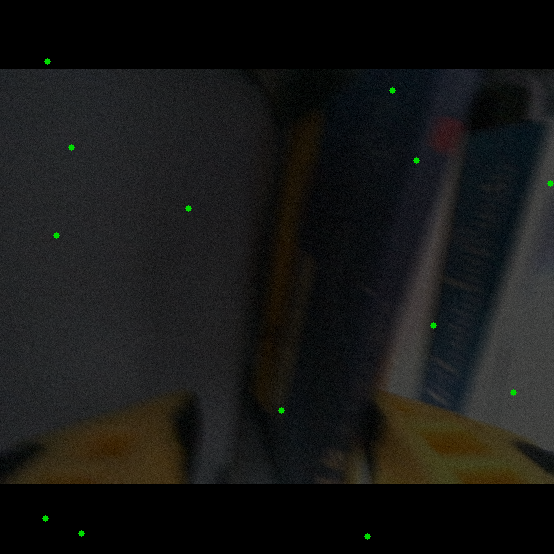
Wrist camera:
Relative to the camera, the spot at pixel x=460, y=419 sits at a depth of 7cm.
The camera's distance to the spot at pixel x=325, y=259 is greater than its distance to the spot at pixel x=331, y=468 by 2cm.
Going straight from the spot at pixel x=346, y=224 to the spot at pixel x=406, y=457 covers 6cm.
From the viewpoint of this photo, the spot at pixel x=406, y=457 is 6cm away.
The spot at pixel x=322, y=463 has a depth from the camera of 9cm.
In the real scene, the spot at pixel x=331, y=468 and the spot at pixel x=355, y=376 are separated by 3cm, point to point.
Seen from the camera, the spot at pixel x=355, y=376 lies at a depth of 8cm.
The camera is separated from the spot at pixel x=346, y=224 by 9cm.
